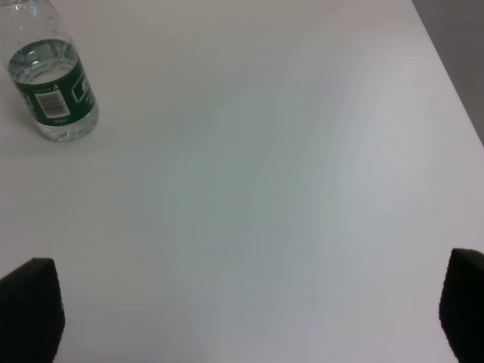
Question: quick check: the bottle at 41,60 left or right of the tool tip
Answer: Left.

Question: How much farther forward along the approach axis is the bottle at 41,60 than the fingertips? Measure in mm. Roughly is fine.
Answer: Approximately 276 mm.

Question: Tell me the up/down offset of the bottle at 41,60 relative to the end effector's line of sight in the wrist image. Measure in mm. Roughly is fine.
Answer: Up: 25 mm.

